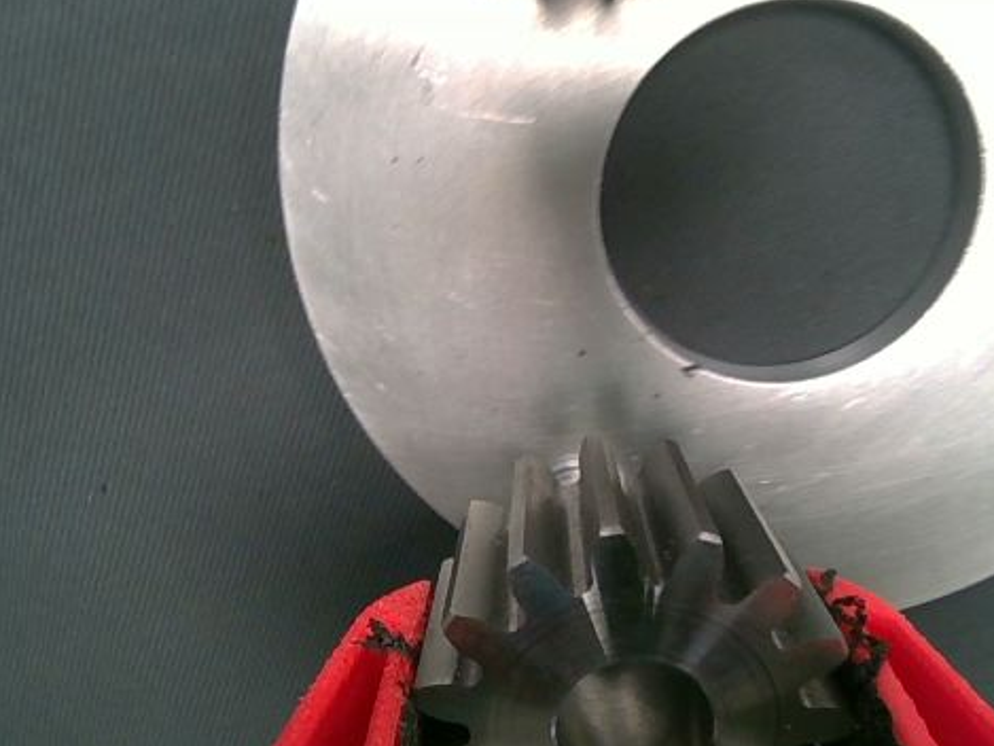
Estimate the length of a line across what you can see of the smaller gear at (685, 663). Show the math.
Physical size ≈ 4.1 cm
Opposite edges: (417, 671), (843, 659)
Size in pixels = √((843 − 417)² + (671 − 659)²) = 426 px
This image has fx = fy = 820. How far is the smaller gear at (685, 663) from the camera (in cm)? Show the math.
Distance = focal length × physical size ÷ size in pixels = 820 × 4.1 ÷ 426 = 7.9 cm
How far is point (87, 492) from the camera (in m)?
0.14
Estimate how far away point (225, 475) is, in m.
0.13
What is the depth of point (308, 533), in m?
0.14
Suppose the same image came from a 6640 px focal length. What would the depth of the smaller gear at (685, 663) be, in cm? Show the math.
Distance = focal length × physical size ÷ size in pixels = 6640 × 4.1 ÷ 426 = 63.9 cm
